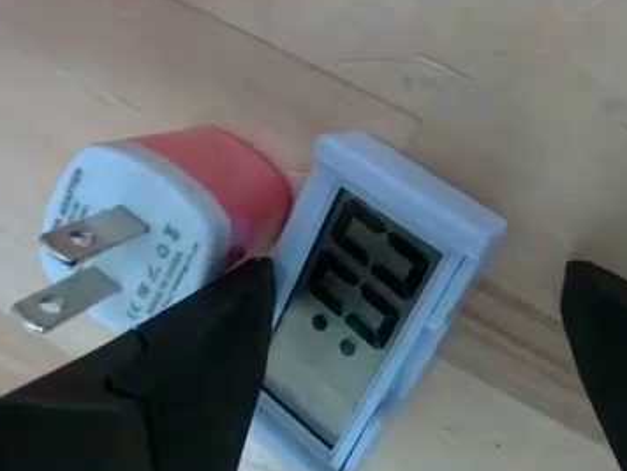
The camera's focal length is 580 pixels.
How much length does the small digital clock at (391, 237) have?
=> I'd say 61 millimetres.
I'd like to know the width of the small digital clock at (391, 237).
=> 31 millimetres or so.
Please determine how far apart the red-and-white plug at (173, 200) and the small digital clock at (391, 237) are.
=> My estimate is 36 millimetres.
